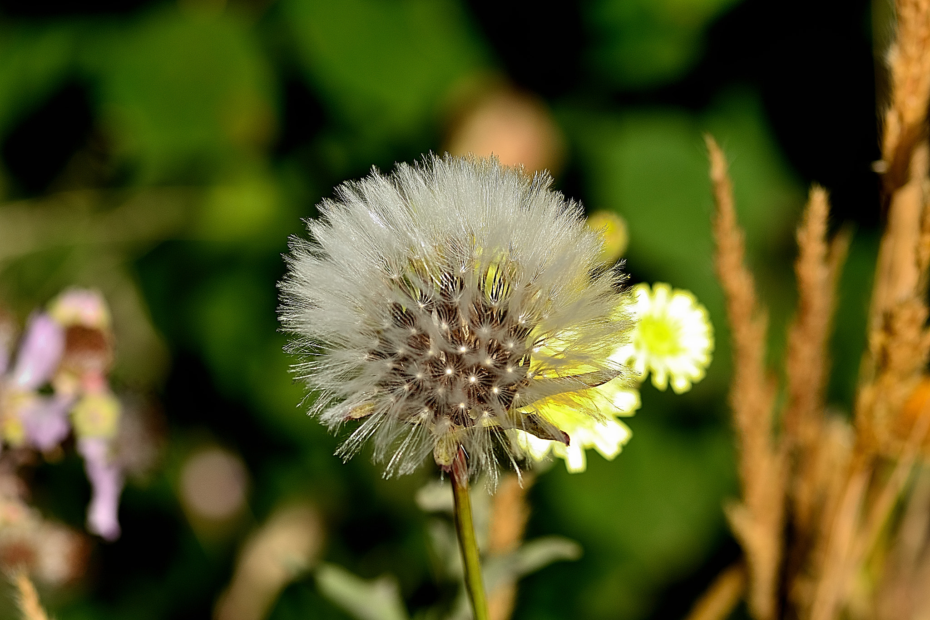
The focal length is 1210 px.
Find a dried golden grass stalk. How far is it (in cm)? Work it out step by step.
Pixel: (811, 353)
Edge pixels: (800, 540), (819, 189)
Size in pixels = sqrt((819 - 800)^2 + (540 - 189)^2) = 352 px
Actual size ≈ 4.3 cm
Depth = focal length * actual size / size in pixels = 1210 * 4.3 / 352 = 14.8 cm
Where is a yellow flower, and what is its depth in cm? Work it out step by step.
Pixel: (585, 424)
Edge pixels: (526, 452), (639, 398)
Size in pixels = sqrt((639 - 526)^2 + (452 - 398)^2) = 125 px
Actual size ≈ 1.3 cm
Depth = focal length * actual size / size in pixels = 1210 * 1.3 / 125 = 12.6 cm
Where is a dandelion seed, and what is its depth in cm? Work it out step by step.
Pixel: (457, 310)
Edge pixels: (284, 302), (627, 324)
Size in pixels = sqrt((627 - 284)^2 + (324 - 302)^2) = 344 px
Actual size ≈ 3.5 cm
Depth = focal length * actual size / size in pixels = 1210 * 3.5 / 344 = 12.3 cm
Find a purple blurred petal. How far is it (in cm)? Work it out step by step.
Pixel: (101, 487)
Edge pixels: (95, 437), (109, 540)
Size in pixels = sqrt((109 - 95)^2 + (540 - 437)^2) = 104 px
Actual size ≈ 1.4 cm
Depth = focal length * actual size / size in pixels = 1210 * 1.4 / 104 = 16.3 cm
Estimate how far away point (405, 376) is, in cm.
12.4
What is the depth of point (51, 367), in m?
0.156
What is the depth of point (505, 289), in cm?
12.7
